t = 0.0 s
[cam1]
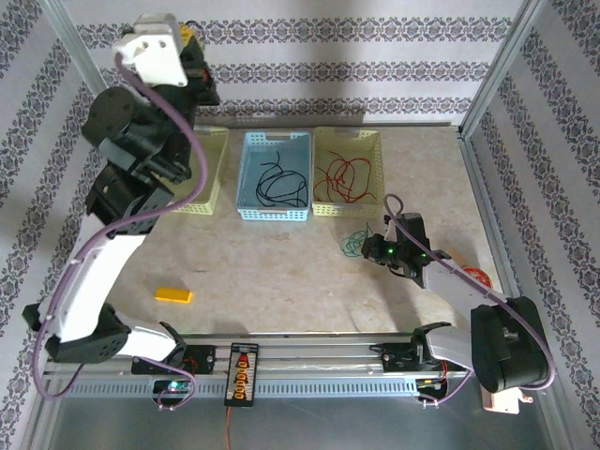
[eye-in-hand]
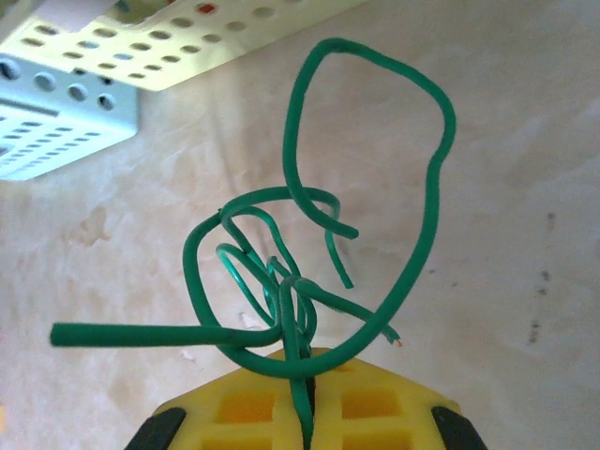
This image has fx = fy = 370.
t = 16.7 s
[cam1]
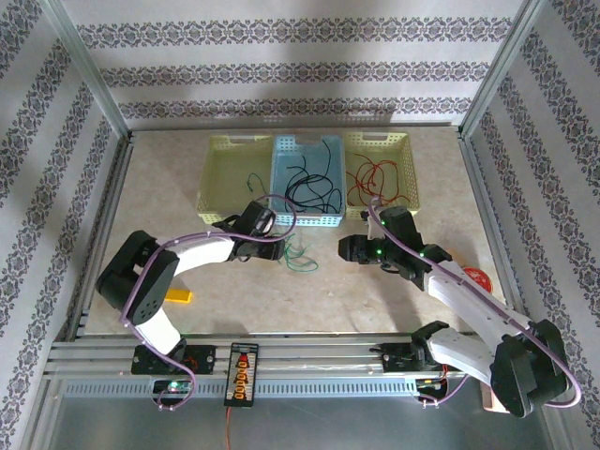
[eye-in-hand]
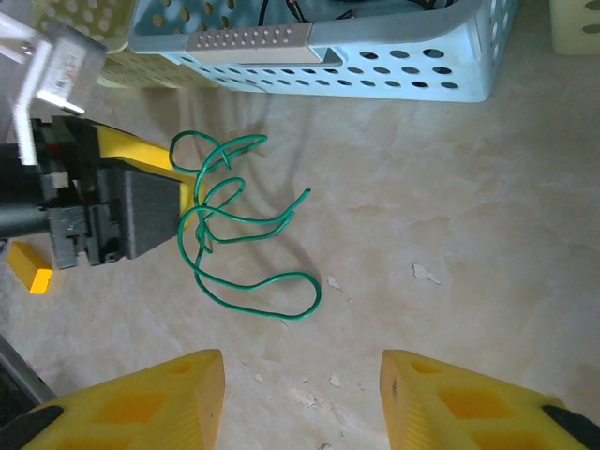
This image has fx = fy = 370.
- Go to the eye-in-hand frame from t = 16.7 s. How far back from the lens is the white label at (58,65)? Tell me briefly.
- The white label at (58,65) sits about 0.189 meters away.
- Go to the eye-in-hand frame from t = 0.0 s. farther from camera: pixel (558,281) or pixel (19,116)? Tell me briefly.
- Farther: pixel (19,116)
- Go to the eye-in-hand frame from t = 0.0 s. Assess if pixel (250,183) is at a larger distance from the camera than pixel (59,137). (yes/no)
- no
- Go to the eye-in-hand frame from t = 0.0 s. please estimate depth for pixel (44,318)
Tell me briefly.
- That's 0.312 meters.
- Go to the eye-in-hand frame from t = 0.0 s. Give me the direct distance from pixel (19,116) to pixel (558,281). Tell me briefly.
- My estimate is 0.236 meters.
